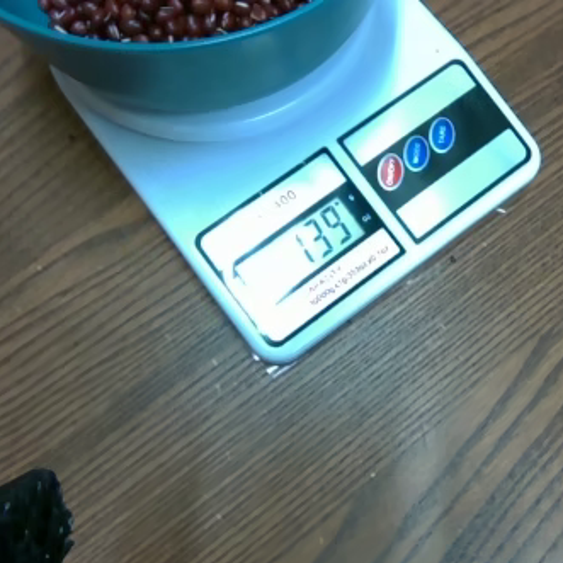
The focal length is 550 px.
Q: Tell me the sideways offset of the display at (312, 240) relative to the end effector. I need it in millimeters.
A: 10 mm left.
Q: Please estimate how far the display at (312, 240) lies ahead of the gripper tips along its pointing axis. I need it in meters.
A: 0.144 m.
